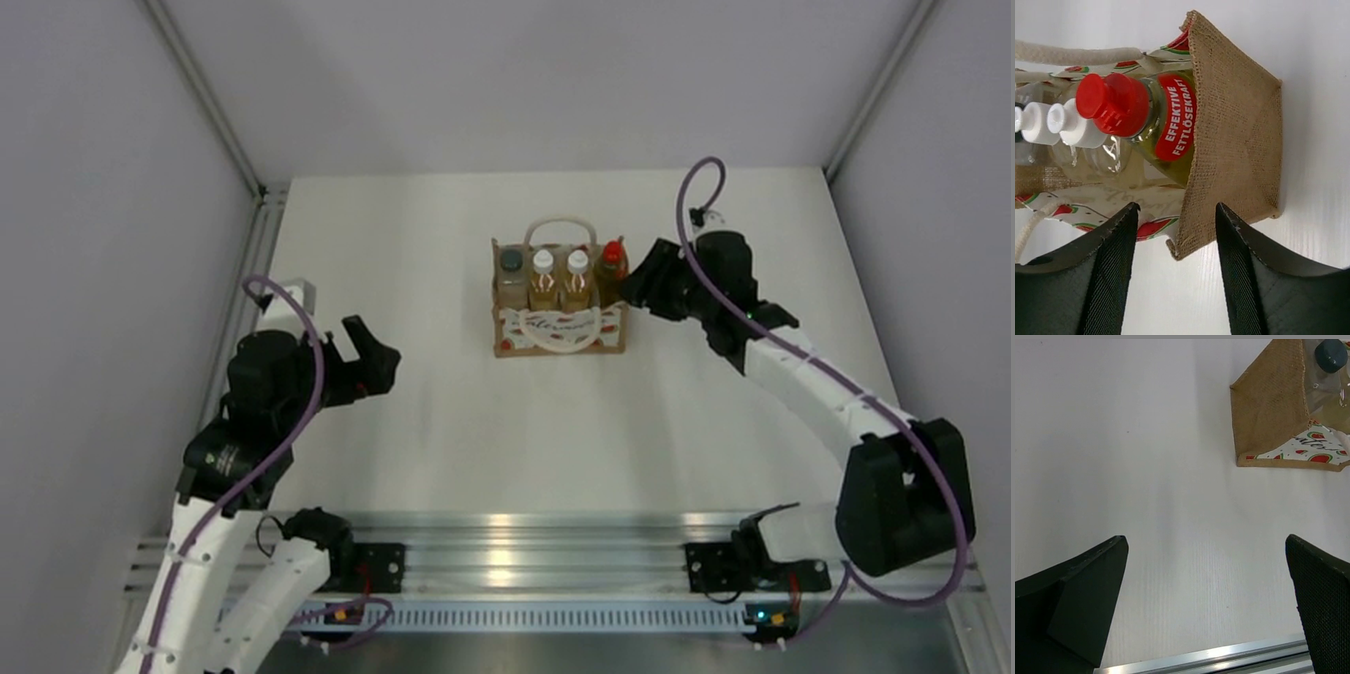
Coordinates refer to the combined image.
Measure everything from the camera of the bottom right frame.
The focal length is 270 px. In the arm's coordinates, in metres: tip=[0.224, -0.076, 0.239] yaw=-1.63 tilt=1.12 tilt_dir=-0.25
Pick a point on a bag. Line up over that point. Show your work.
Bag: at (1272, 405)
Spot straight below the gripper: (1142, 555)
Gap right in the image: about 0.141 m
Gap up in the image: about 0.189 m
Image right, in the arm's axes = (cos(yaw), sin(yaw)) = (cos(-1.63), sin(-1.63)) = (-0.059, -0.998)
Image up, in the arm's axes = (-sin(yaw), cos(yaw)) = (0.998, -0.059)
Move = gap right * image right + gap up * image up = 0.141 * (-0.059, -0.998) + 0.189 * (0.998, -0.059) = (0.180, -0.152) m
New position = tip + move = (0.224, -0.076) + (0.180, -0.152) = (0.404, -0.228) m
Distance to move = sqrt(0.180^2 + (-0.152)^2) = 0.236 m
Lined up to begin with (within 0.02 m)? 0.236 >= 0.02, so no
